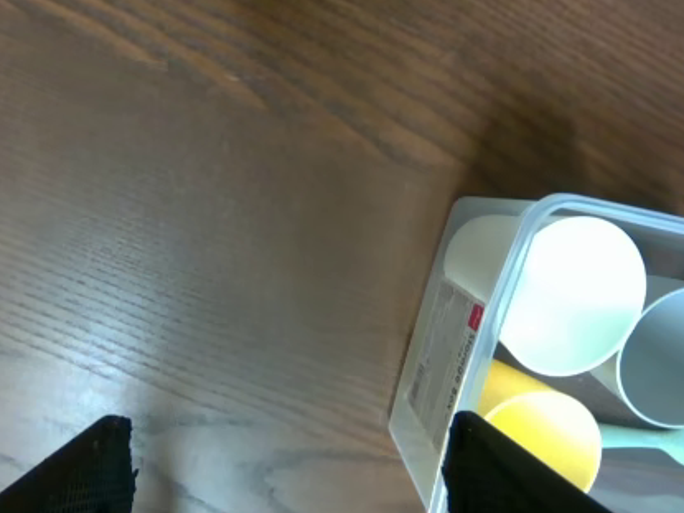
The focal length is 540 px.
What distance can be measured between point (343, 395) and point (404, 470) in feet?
0.24

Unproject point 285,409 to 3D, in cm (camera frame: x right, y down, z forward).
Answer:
(-3.7, 9.8, 34.1)

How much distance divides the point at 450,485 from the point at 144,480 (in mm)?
290

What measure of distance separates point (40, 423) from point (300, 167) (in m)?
0.22

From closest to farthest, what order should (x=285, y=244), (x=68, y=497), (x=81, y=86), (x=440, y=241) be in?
(x=68, y=497), (x=81, y=86), (x=285, y=244), (x=440, y=241)

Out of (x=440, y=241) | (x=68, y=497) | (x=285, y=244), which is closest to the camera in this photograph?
(x=68, y=497)

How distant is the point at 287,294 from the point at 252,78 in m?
0.13

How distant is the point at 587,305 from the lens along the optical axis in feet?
0.90

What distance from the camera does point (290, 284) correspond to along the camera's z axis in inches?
12.75

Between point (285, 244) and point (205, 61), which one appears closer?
point (205, 61)

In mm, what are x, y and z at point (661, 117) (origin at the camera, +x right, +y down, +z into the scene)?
(200, -88, 362)

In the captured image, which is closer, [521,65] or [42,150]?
[42,150]

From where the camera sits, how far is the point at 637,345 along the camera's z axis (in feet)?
1.10

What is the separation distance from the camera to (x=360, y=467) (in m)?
0.36

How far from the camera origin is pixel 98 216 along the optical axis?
0.940 feet

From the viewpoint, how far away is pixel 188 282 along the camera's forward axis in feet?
1.01

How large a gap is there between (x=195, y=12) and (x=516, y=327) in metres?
0.23

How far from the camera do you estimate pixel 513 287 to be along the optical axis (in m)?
0.25

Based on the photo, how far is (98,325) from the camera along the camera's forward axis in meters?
0.30

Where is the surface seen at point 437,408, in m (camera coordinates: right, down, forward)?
(0.048, 0.079, 0.287)

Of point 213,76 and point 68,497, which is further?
point 213,76

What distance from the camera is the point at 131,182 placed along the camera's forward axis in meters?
0.29

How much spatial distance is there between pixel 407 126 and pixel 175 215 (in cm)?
14.5
